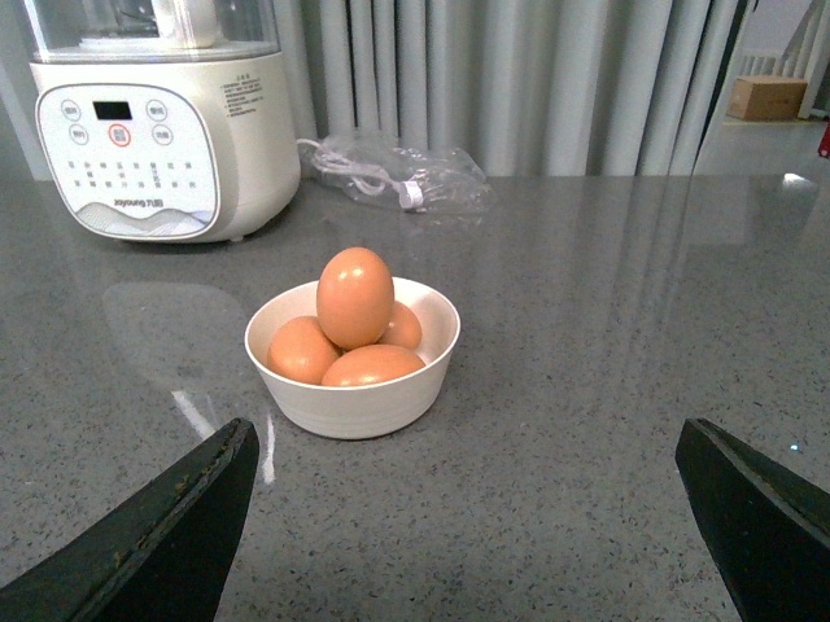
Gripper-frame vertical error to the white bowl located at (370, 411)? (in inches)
down 3.8in
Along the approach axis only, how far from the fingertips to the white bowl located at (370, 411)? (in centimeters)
11.9cm
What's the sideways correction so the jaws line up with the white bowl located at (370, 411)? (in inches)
left 1.2in
